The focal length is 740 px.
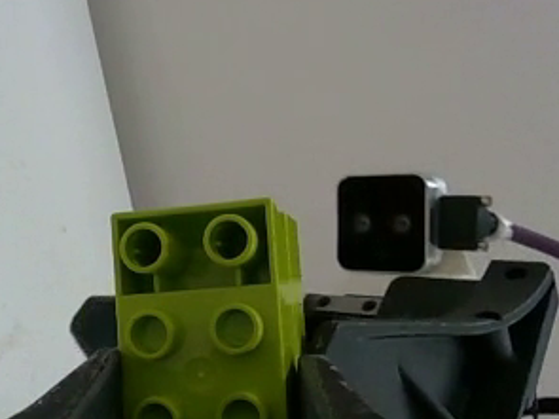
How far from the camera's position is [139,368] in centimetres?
13.8

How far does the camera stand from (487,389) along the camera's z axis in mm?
225

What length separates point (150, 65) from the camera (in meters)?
0.807

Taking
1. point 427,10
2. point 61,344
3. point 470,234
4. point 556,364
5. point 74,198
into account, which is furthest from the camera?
point 427,10

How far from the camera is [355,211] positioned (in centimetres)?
32.1

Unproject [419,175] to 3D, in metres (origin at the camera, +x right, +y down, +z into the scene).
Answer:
(0.057, -0.013, 0.308)

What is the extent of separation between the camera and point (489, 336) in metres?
0.224

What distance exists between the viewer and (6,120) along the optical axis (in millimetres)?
526

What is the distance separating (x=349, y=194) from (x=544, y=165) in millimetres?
470

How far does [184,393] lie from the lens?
0.136 meters

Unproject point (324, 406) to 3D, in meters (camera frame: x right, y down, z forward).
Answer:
(0.007, 0.029, 0.108)

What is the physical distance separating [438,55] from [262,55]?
0.178 meters

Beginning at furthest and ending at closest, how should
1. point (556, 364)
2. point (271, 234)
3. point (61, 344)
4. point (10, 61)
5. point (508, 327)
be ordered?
point (556, 364), point (10, 61), point (61, 344), point (508, 327), point (271, 234)

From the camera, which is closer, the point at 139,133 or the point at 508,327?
the point at 508,327

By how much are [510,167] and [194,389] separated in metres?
0.652

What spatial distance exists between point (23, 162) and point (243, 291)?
0.436 meters

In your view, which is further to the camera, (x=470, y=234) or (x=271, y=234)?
(x=470, y=234)

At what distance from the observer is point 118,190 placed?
2.371ft

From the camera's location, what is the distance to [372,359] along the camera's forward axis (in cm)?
17.7

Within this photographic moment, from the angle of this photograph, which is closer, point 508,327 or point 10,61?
point 508,327

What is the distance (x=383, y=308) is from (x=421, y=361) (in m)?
0.067

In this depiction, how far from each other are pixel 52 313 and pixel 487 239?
324 millimetres

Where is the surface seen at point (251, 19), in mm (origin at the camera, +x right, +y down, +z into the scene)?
(-30, -195, 793)
